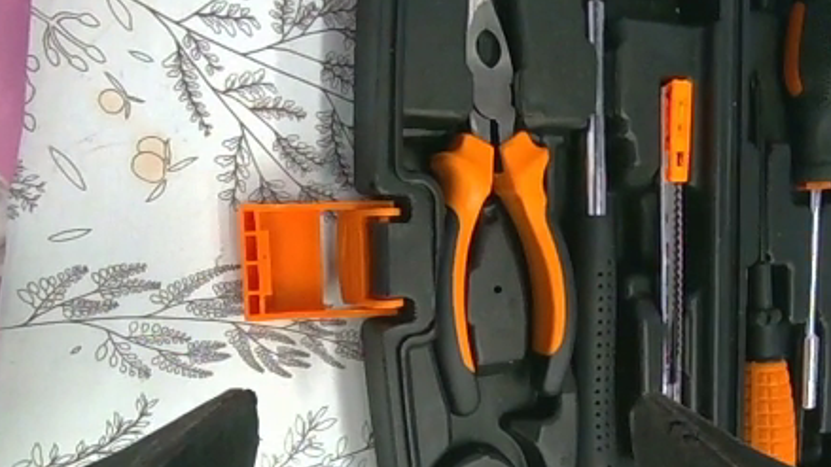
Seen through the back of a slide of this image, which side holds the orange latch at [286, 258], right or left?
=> Right
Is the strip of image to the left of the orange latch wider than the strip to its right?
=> No
